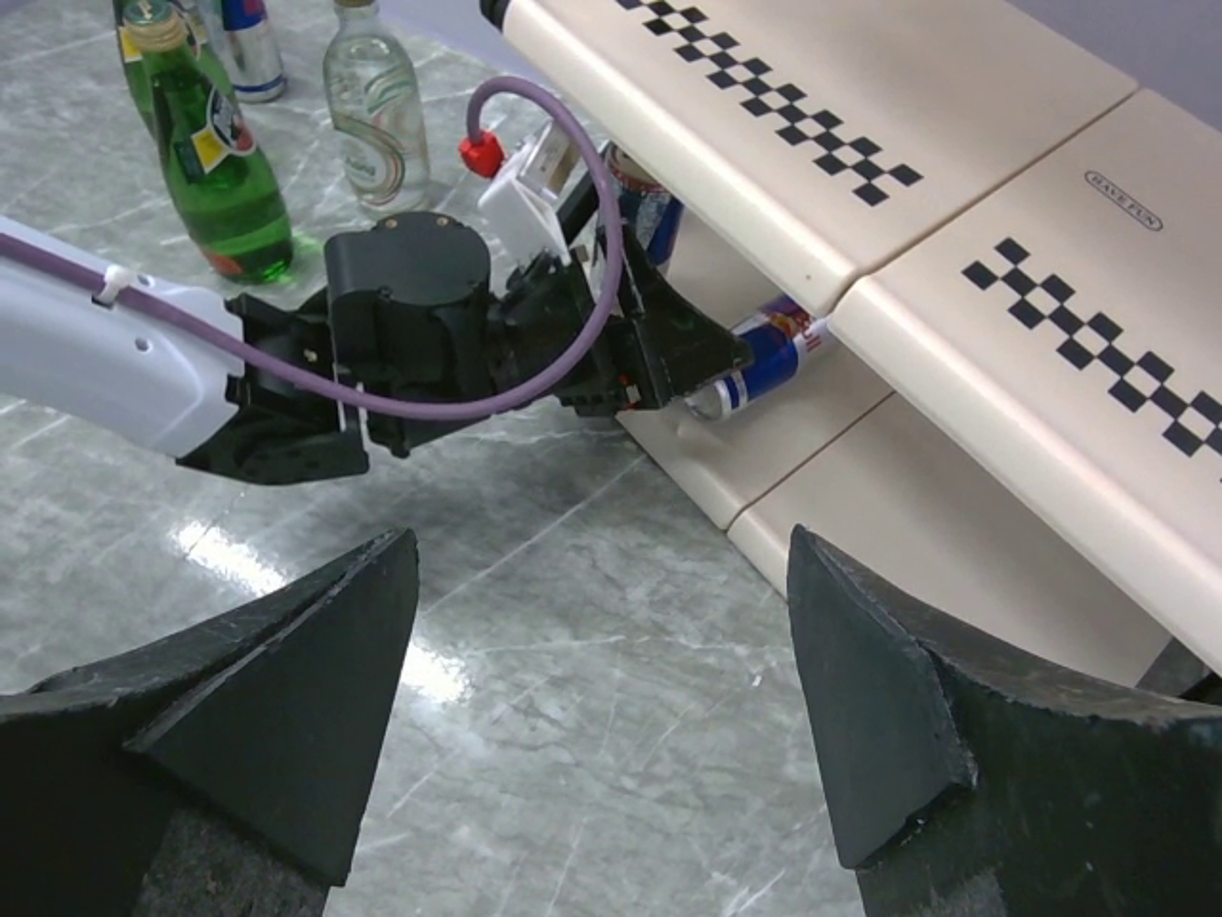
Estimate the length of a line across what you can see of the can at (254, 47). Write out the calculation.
Actual span ~ 4.0 cm
Endpoints: (228, 55), (274, 42)
Span in the image = sqrt((274 - 228)**2 + (55 - 42)**2) = 48 px
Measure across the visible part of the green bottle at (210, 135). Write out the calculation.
Actual span ~ 5.6 cm
Endpoints: (161, 161), (241, 120)
Span in the image = sqrt((241 - 161)**2 + (161 - 120)**2) = 90 px
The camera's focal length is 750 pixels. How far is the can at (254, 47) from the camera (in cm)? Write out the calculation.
Depth = focal length * actual span / span in the image = 750 * 4.0 / 48 = 62.5 cm
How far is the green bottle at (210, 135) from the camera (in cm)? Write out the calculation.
Depth = focal length * actual span / span in the image = 750 * 5.6 / 90 = 46.7 cm
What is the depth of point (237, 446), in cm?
34.1
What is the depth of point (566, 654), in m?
0.443
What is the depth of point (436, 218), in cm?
34.2
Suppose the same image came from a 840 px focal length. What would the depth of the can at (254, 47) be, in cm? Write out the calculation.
Depth = focal length * actual span / span in the image = 840 * 4.0 / 48 = 70.0 cm
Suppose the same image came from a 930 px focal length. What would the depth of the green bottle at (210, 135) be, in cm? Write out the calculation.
Depth = focal length * actual span / span in the image = 930 * 5.6 / 90 = 57.9 cm
